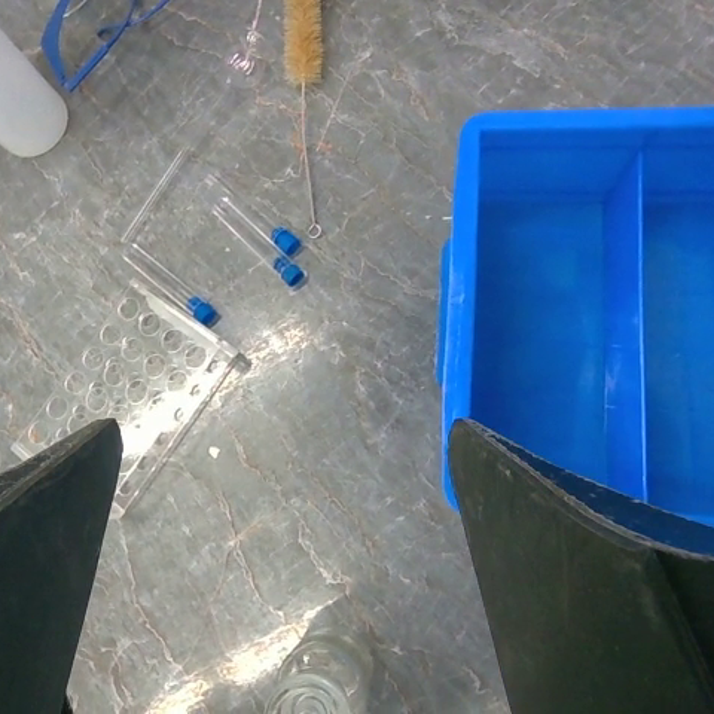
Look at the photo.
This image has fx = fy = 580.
Which way must the camera pan, right or left, for the blue bin located at column 606, row 326 to leave the frame without ever passing the middle?
A. left
B. right
=> A
Dragging the blue bin located at column 606, row 326 to the right in the image: toward the centre or away from the centre?
A. toward the centre
B. away from the centre
=> B
